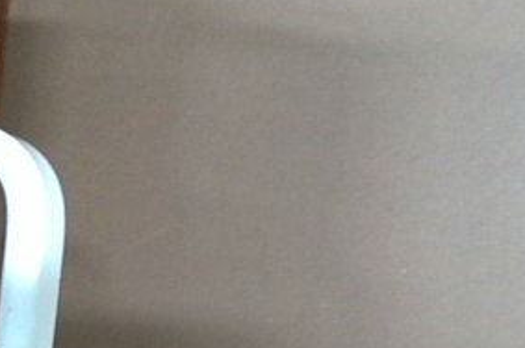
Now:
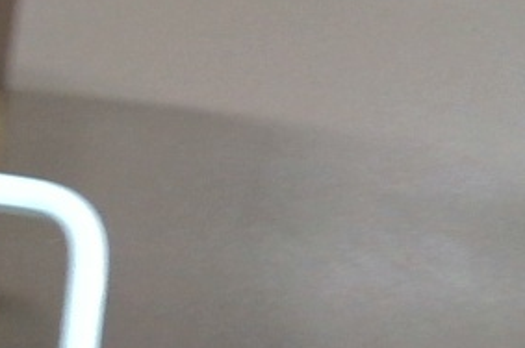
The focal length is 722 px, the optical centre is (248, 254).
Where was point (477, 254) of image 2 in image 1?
out of view
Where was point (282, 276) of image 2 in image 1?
out of view
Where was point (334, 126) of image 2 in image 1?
out of view
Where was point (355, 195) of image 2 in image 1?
out of view
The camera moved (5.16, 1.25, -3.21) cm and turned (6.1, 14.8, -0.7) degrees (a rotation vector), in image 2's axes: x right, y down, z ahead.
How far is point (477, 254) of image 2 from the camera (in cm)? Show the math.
In image 1: out of view, so can't triangulate
Estimated depth ~ 32.1 cm
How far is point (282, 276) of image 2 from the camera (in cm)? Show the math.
In image 1: out of view, so can't triangulate
Estimated depth ~ 31.2 cm
